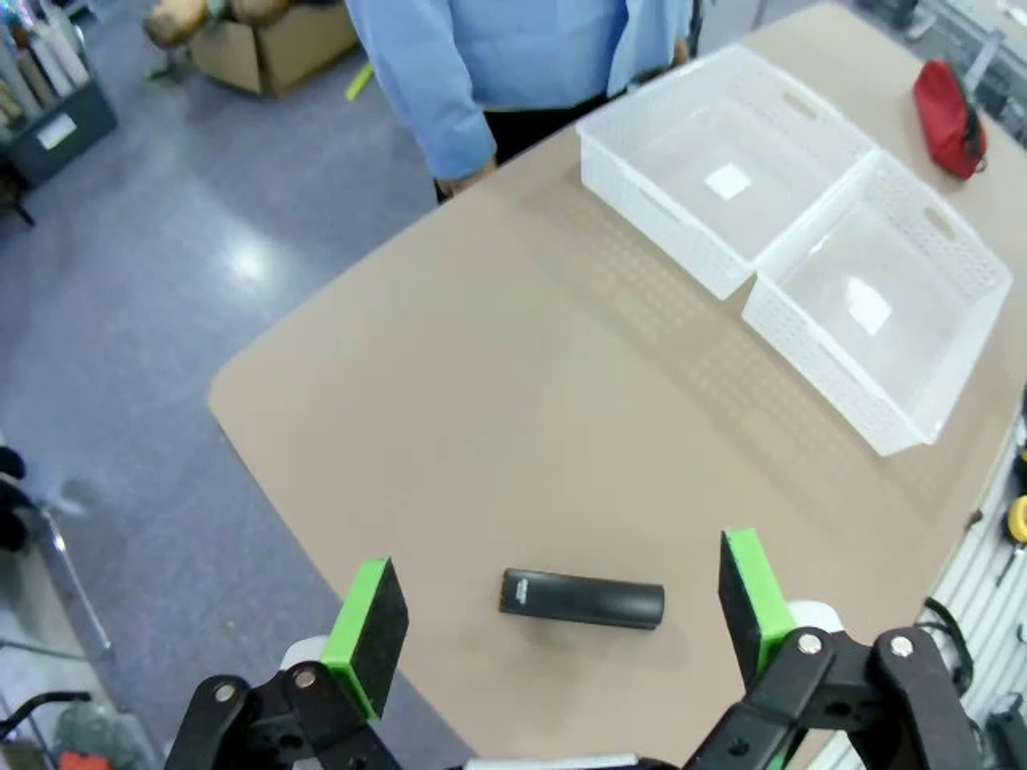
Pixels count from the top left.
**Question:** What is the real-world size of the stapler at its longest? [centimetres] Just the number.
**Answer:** 11.5

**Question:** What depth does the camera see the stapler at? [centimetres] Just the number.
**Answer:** 38.3

